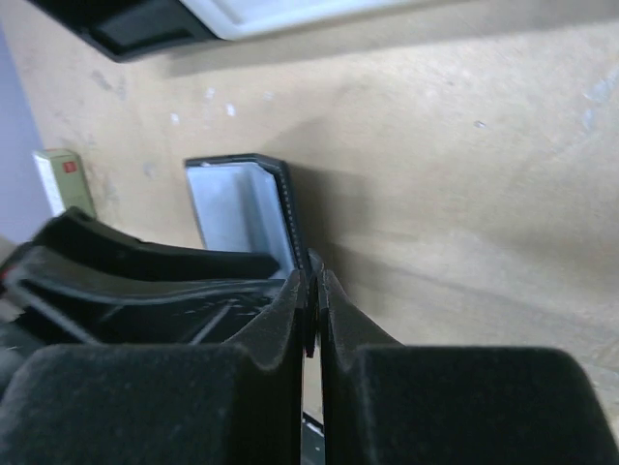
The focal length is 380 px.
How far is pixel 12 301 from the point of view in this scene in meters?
0.146

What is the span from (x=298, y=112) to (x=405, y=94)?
6.3 centimetres

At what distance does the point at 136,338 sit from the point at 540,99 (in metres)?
0.192

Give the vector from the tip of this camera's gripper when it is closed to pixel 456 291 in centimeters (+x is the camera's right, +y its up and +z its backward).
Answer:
(6.5, -0.8, -2.2)

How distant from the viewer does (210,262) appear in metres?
0.221

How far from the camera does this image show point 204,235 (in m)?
0.287

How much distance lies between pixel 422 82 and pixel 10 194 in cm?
65.8

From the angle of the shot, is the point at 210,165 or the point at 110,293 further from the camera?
the point at 210,165

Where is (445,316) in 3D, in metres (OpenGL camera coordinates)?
(0.061, -0.037, -0.180)

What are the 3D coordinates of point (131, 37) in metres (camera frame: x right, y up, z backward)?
(-0.105, 0.113, -0.213)

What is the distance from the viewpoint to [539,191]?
0.134 meters

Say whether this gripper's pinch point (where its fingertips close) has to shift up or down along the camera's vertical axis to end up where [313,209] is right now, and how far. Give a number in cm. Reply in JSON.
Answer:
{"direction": "up", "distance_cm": 3.2}

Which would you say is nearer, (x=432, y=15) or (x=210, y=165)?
(x=432, y=15)

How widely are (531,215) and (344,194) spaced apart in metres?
0.088

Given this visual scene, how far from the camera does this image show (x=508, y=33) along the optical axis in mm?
124

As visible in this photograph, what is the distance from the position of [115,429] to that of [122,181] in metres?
0.417

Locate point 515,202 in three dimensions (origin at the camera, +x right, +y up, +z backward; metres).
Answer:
(0.075, 0.013, -0.141)

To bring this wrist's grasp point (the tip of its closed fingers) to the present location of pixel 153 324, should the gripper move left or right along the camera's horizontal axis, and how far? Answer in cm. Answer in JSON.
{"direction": "left", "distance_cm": 7.6}

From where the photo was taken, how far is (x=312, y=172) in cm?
20.6

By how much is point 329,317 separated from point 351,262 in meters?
0.115

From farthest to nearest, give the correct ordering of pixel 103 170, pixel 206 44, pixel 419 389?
pixel 103 170 → pixel 206 44 → pixel 419 389

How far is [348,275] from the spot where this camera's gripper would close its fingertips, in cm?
6.9

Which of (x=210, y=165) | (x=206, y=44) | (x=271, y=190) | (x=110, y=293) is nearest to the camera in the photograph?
(x=110, y=293)

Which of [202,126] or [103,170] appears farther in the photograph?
[103,170]

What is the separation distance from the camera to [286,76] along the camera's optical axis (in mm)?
195

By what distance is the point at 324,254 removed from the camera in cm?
22.3

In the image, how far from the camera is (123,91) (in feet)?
1.065
